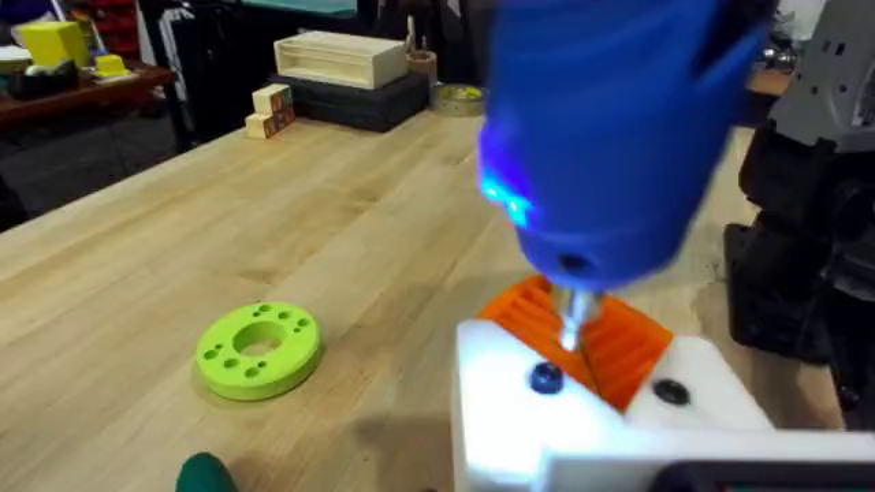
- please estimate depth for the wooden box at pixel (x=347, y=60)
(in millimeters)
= 770
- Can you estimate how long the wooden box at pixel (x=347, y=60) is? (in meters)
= 0.218
